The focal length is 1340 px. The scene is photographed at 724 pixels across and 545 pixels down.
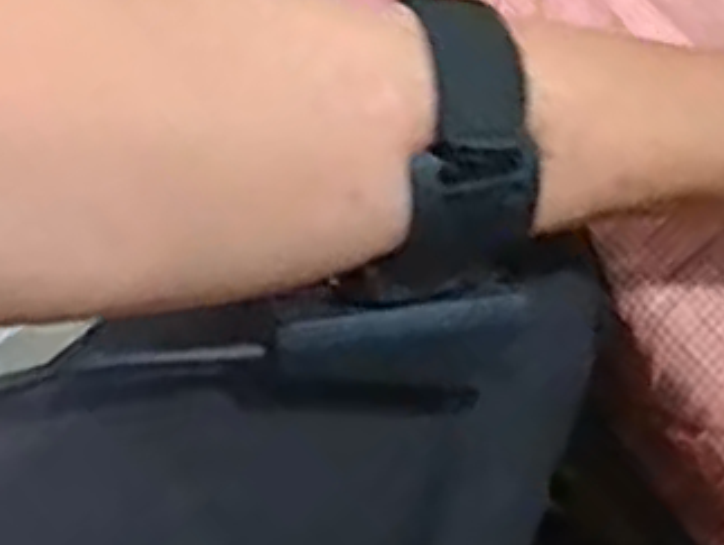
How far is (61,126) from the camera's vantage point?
272 millimetres

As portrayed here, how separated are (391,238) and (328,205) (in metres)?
0.02

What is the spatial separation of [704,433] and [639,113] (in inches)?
5.88

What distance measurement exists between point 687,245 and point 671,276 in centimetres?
1.3

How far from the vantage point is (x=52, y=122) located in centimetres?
27.1

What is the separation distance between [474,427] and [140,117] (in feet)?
0.56

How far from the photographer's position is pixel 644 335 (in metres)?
0.45

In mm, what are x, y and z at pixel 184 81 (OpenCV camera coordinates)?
(-38, -41, 288)

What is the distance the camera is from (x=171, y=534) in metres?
0.38

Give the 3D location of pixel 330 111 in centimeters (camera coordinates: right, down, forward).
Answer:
(-0.7, -3.6, 30.2)

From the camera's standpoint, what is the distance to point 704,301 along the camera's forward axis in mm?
447

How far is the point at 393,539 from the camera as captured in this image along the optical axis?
0.41m

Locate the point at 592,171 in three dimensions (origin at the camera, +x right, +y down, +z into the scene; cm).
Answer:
(5.8, -2.5, 33.3)

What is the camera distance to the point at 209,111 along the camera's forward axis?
29.0 cm

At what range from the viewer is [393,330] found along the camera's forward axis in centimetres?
36.1

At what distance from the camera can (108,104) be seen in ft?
0.91

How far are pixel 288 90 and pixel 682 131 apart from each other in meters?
0.11
